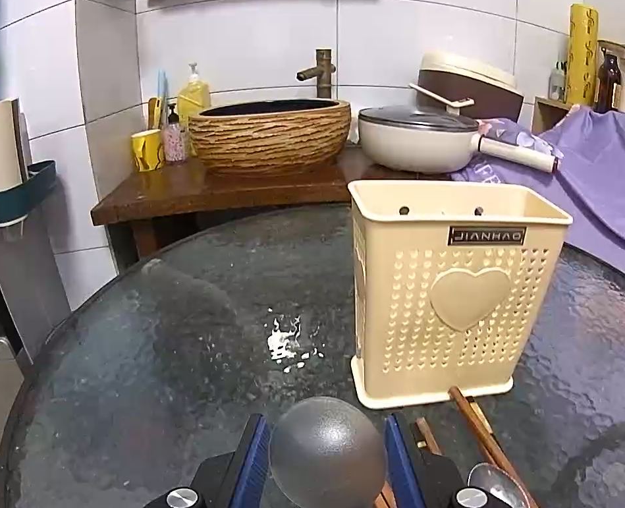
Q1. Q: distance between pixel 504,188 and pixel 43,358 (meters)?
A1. Approx. 0.462 m.

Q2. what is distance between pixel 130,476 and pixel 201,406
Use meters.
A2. Approx. 0.083 m.

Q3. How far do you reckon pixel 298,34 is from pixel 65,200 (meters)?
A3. Approx. 0.778 m.

